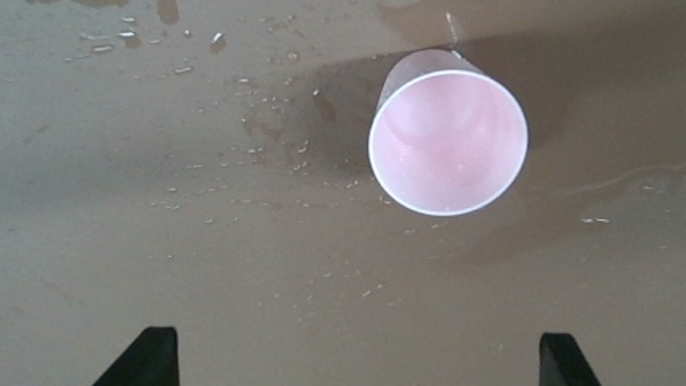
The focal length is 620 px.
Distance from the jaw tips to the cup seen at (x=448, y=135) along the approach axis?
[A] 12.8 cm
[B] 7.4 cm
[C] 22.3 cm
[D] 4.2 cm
[C] 22.3 cm

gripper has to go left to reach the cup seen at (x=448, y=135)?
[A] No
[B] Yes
[A] No

